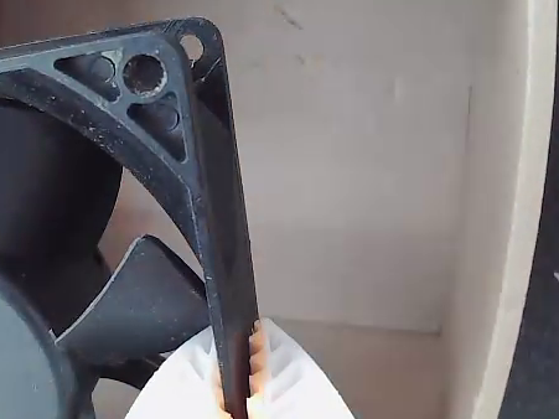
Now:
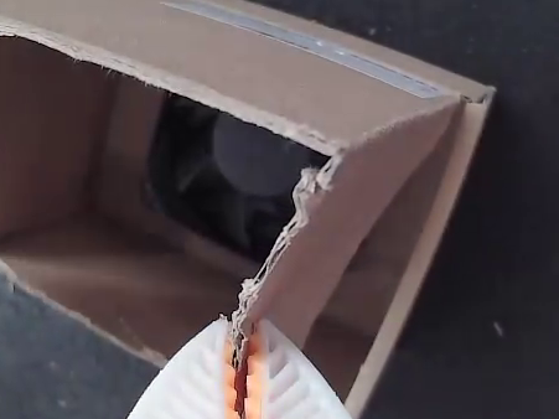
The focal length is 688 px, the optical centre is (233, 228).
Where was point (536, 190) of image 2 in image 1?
out of view
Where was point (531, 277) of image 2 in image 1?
out of view
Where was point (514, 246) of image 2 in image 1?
out of view
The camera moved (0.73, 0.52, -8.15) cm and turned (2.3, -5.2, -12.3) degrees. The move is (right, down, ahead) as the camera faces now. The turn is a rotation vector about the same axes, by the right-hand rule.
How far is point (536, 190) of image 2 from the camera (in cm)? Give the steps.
Match in image 1: out of view, so can't triangulate
Estimated depth ≈ 25.9 cm
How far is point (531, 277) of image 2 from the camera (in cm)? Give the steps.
Match in image 1: out of view, so can't triangulate
Estimated depth ≈ 26.6 cm
